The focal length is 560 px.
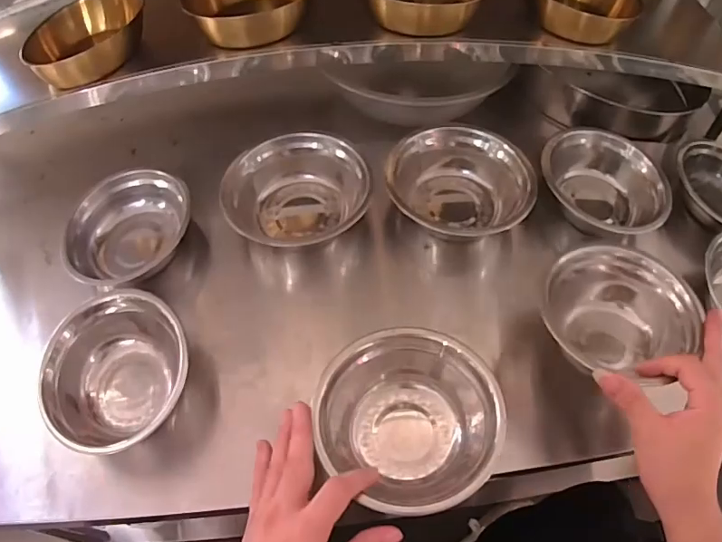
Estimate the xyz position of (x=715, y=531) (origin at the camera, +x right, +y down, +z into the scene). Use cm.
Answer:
(25.9, 18.0, 31.3)

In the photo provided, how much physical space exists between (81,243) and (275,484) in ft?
1.16

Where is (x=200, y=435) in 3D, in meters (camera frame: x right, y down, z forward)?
(-0.159, 0.154, 0.510)

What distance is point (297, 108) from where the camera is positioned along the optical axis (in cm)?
71.4

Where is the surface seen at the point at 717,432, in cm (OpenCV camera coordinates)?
(26.1, 10.8, 33.4)

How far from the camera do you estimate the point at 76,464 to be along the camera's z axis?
17.81 inches

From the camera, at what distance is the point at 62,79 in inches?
20.34

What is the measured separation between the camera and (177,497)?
440mm

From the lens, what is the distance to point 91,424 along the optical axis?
0.45m

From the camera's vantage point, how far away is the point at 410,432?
0.46 m

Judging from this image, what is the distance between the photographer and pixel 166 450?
1.612 feet

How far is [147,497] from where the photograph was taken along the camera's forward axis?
44.0 centimetres

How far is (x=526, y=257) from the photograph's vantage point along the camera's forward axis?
2.105ft
